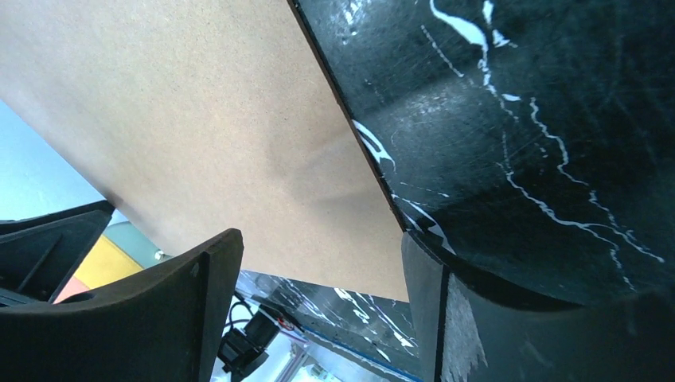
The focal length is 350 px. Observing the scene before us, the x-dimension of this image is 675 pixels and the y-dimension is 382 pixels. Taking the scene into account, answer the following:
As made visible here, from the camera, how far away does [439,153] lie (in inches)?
4.17

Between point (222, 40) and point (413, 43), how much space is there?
69 mm

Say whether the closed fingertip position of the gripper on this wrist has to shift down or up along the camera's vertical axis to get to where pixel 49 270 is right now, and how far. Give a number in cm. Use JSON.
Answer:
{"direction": "down", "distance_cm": 4.5}

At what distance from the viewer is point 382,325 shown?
28.8 cm

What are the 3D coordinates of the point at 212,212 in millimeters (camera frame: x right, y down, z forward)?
(-90, 13, 248)

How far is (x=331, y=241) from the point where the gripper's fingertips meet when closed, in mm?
43

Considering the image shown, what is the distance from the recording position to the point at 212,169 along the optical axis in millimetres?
196

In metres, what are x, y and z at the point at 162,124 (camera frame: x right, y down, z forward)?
(-0.095, -0.038, 0.186)

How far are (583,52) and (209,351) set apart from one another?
12.5cm

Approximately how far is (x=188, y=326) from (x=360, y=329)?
0.275 m

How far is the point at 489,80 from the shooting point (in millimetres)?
80

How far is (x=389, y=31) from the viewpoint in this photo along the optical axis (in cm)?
8.6

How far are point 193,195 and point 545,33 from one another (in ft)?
0.743

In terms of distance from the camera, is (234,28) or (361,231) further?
(361,231)

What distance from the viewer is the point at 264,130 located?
5.67 inches

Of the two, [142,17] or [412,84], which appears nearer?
[412,84]

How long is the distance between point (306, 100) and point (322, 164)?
0.031m

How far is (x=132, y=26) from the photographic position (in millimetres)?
138

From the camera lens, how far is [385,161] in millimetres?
126

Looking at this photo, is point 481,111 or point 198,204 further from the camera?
point 198,204

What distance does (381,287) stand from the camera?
204 millimetres

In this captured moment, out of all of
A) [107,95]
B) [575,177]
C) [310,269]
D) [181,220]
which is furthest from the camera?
[181,220]

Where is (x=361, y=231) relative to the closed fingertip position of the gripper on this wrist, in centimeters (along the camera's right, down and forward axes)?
(1.9, 0.0, 1.6)

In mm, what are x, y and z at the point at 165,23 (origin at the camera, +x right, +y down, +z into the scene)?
(-64, -63, 126)

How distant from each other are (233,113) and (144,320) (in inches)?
3.75

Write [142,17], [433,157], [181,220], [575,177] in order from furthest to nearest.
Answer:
[181,220] → [142,17] → [433,157] → [575,177]

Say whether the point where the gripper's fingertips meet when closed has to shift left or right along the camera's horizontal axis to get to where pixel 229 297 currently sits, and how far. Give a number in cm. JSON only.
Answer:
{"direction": "left", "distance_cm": 3.4}
